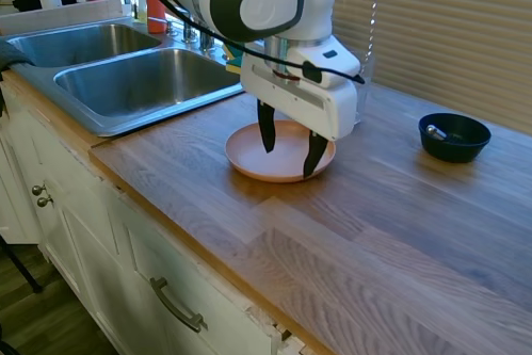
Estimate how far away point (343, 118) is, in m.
0.526
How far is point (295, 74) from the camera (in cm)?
52.4
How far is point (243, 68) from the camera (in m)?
0.631
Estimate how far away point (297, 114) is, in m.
0.579
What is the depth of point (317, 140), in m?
0.581
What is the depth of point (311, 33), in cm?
50.2
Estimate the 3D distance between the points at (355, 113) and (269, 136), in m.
0.172
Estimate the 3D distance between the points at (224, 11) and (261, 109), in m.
0.238
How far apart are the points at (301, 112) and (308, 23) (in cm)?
12.4
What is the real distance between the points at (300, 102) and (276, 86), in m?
0.047
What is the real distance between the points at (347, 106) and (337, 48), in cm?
7.4
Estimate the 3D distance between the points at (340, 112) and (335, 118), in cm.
1.1
